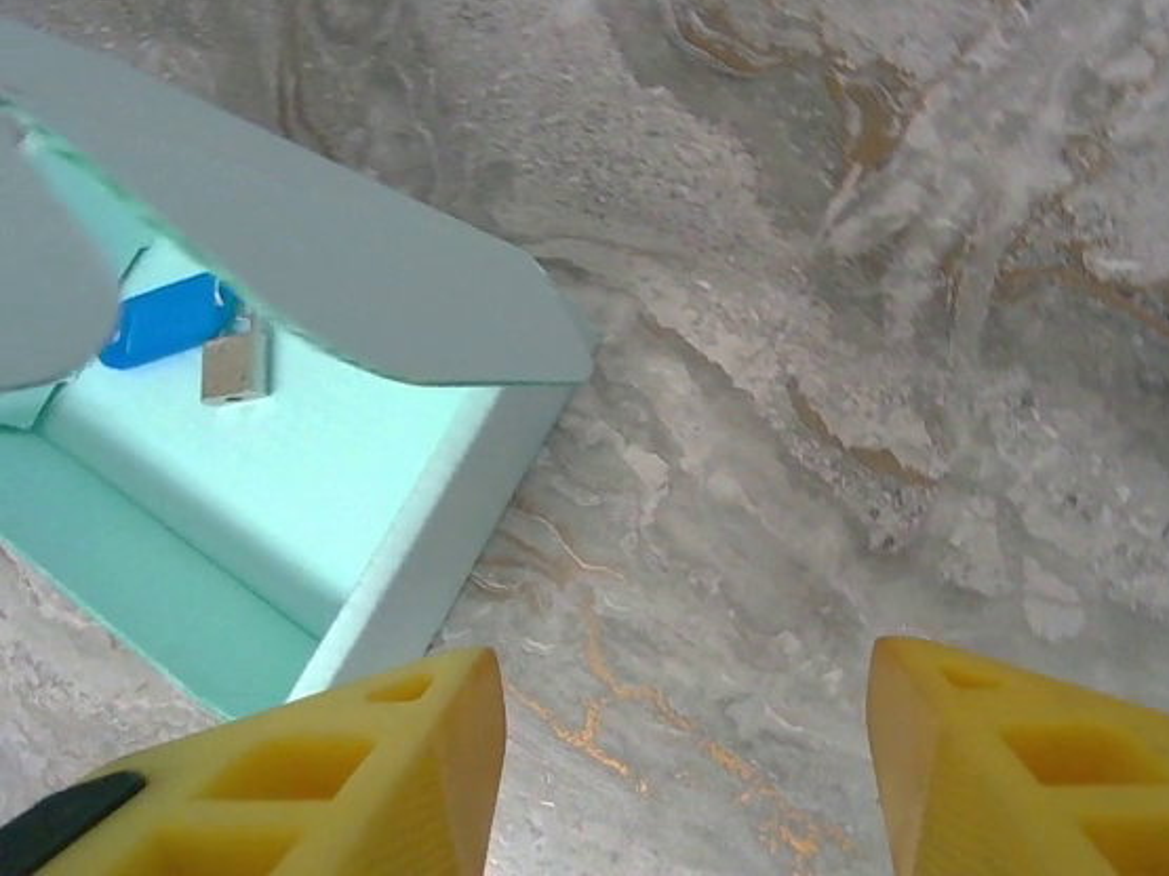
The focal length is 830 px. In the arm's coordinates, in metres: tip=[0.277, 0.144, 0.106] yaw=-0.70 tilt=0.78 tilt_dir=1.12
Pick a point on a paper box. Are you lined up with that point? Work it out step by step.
Paper box: pixel (276, 476)
Spot straight below the gripper: (785, 660)
Error right in the picture ≈ -0.131 m
Error up in the picture ≈ 0.047 m
Picture right, in the arm's axes = (cos(yaw), sin(yaw)) = (cos(-0.70), sin(-0.70)) = (0.765, -0.644)
Picture up, in the arm's axes = (-sin(yaw), cos(yaw)) = (0.644, 0.765)
Move = error right · picture right + error up · picture up = -0.131 · (0.765, -0.644) + 0.047 · (0.644, 0.765) = (-0.070, 0.120) m
Goal = tip + move = (0.277, 0.144) + (-0.070, 0.120) = (0.207, 0.264) m
Distance to move = √((-0.070)² + 0.120²) = 0.139 m
Lined up (within 0.02 m)? 0.139 ≥ 0.02, so no
